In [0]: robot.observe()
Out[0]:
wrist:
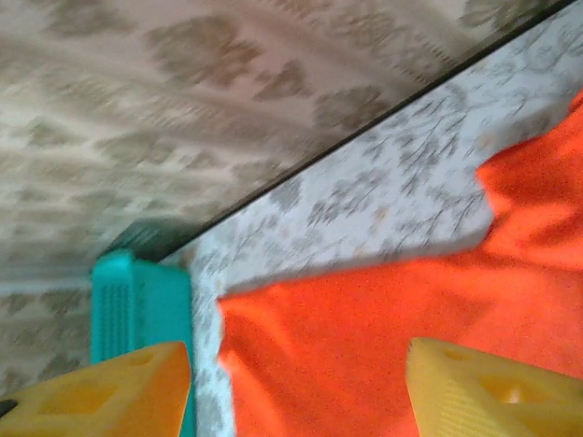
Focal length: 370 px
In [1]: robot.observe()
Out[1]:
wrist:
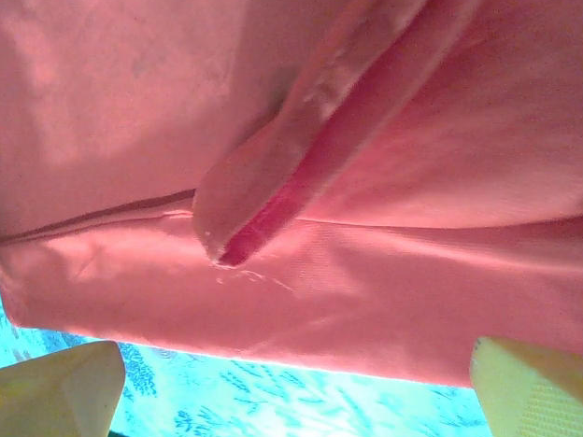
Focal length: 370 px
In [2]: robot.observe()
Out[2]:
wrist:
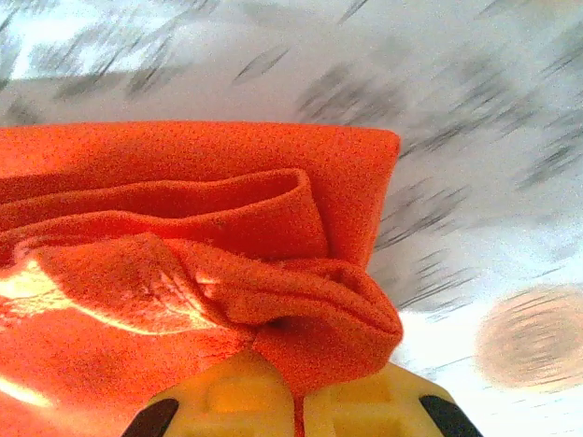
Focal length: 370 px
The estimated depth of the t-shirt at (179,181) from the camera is 7 centimeters.
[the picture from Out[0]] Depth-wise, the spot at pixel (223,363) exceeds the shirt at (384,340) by 17 centimeters.
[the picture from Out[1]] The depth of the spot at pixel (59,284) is 33 centimeters.
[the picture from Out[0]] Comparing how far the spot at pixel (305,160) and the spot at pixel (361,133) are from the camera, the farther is the spot at pixel (305,160).
